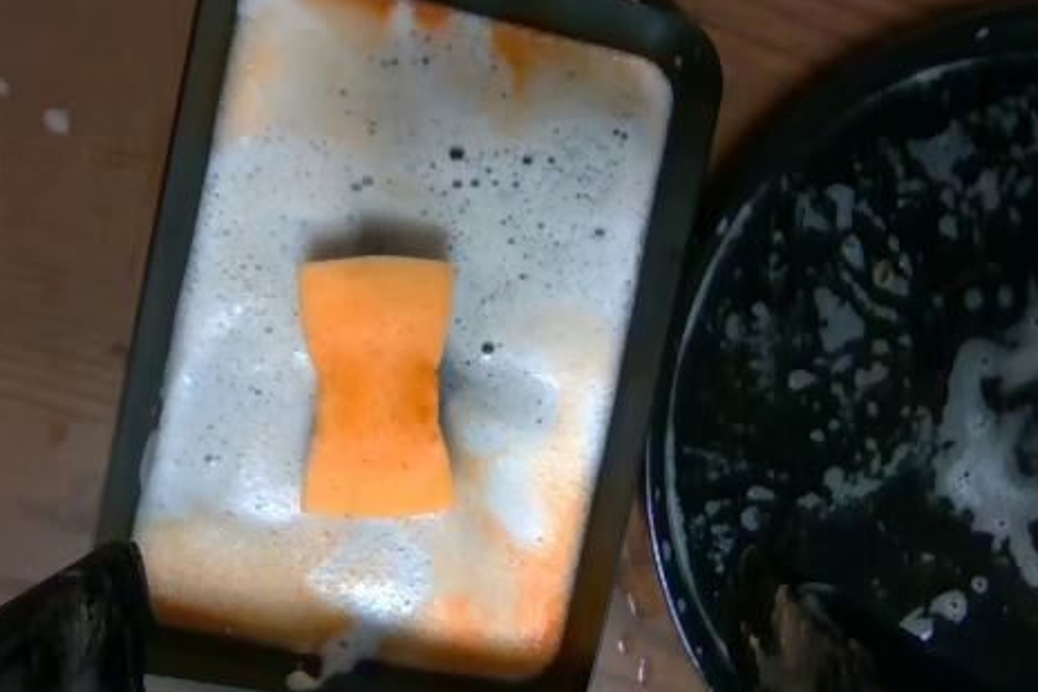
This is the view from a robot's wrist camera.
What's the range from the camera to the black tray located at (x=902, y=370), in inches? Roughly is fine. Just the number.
12

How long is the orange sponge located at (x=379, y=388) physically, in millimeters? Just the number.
96

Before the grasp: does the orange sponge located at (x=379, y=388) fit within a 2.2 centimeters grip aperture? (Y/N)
N

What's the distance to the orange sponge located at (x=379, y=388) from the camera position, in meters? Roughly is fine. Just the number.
0.27

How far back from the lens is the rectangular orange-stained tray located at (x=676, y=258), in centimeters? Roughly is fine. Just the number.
29

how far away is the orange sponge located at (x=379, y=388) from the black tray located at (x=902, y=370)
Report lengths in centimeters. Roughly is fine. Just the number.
22

